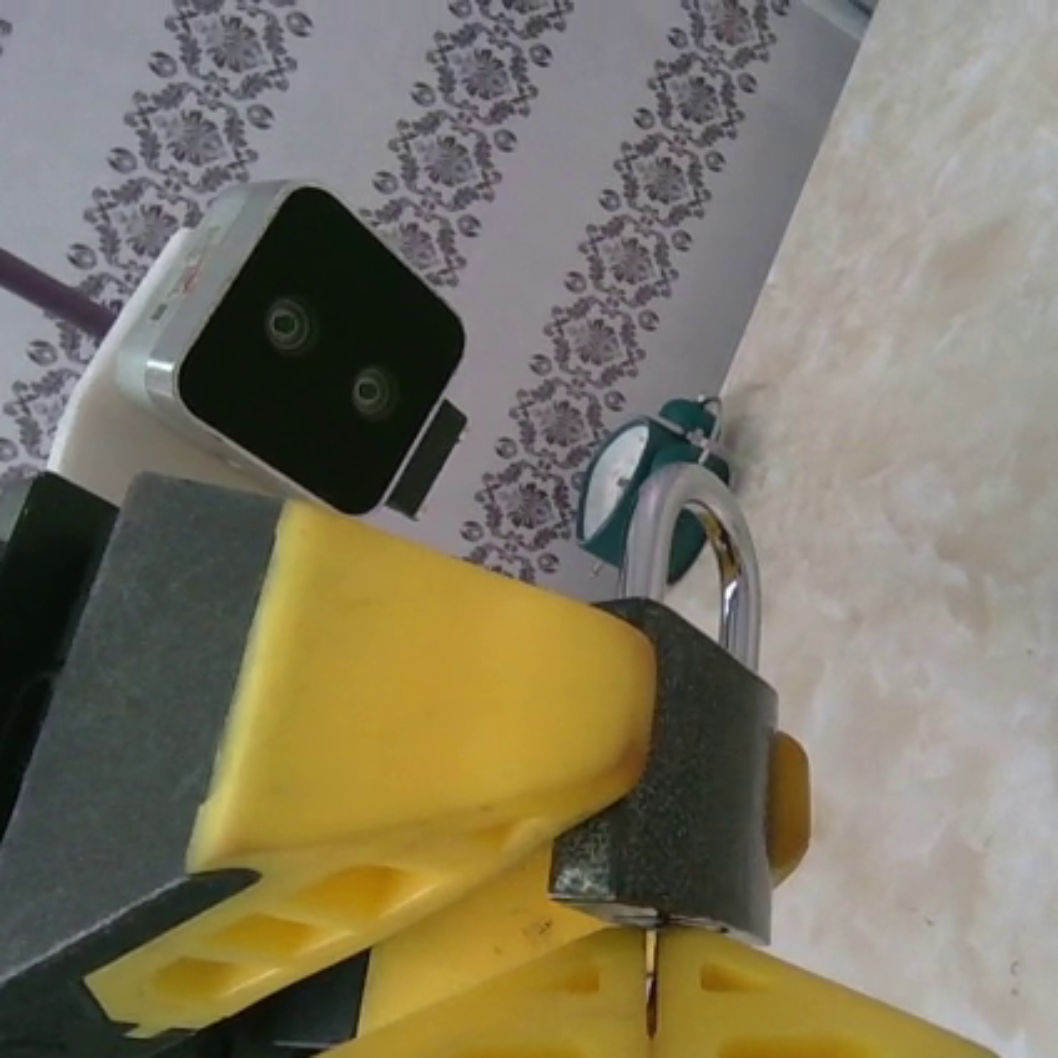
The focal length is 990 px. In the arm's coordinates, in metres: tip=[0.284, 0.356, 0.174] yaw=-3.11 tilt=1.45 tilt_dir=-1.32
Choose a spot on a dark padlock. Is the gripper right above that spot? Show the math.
Dark padlock: pixel (674, 854)
Where the gripper would land: (645, 980)
Error right in the picture ≈ 0.013 m
Error up in the picture ≈ 0.005 m
Picture right, in the arm's axes = (cos(yaw), sin(yaw)) = (cos(-3.11), sin(-3.11)) = (-1.000, -0.032)
Picture up, in the arm's axes = (-sin(yaw), cos(yaw)) = (0.032, -1.000)
Move = error right × picture right + error up × picture up = 0.013 × (-1.000, -0.032) + 0.005 × (0.032, -1.000) = (-0.013, -0.005) m
New position = tip + move = (0.284, 0.356) + (-0.013, -0.005) = (0.271, 0.351) m
Distance to move = √((-0.013)² + (-0.005)²) = 0.014 m
Lined up (within 0.02 m)? 0.014 < 0.02, so yes
